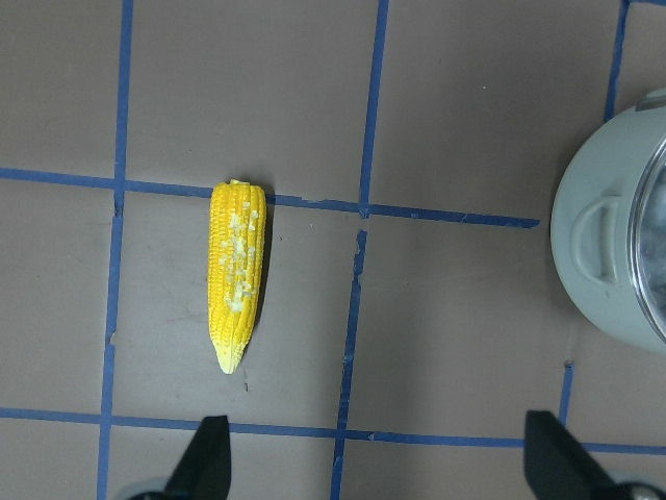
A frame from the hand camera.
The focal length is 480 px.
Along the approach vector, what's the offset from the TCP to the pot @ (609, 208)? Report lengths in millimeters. Approx. 237 millimeters.
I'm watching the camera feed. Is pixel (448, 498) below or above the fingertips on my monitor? Below.
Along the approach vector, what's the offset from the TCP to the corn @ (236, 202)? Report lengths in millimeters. Approx. 290 millimeters.
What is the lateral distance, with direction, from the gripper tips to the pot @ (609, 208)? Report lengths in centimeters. 21.0 centimeters to the right.
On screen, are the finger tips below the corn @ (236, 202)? Yes.
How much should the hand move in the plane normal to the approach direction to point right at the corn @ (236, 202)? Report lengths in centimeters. 10.4 centimeters to the left, 7.2 centimeters up.
